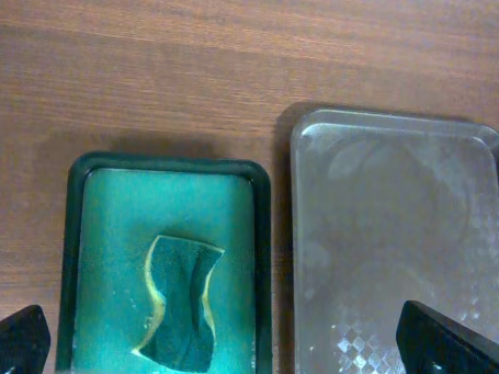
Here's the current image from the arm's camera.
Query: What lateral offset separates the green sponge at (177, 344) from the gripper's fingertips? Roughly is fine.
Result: Left: 0.04 m.
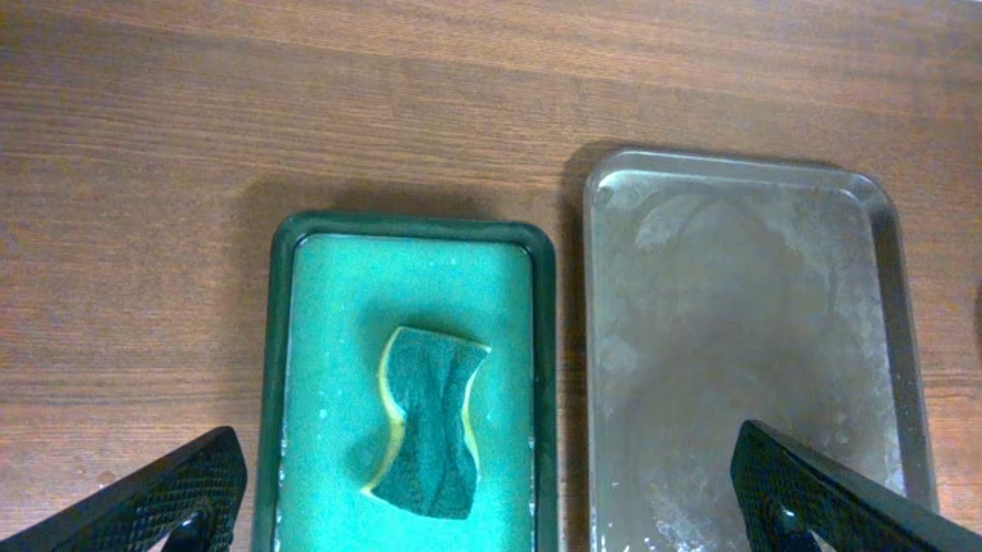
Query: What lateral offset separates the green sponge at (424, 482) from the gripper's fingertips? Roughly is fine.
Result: Left: 0.04 m.
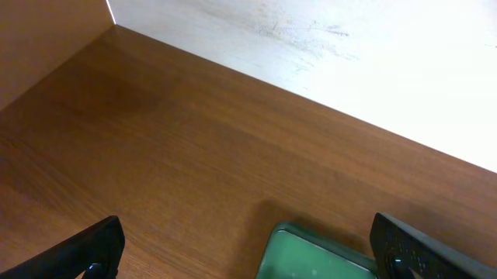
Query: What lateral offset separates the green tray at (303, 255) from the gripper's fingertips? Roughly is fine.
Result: Right: 0.08 m.
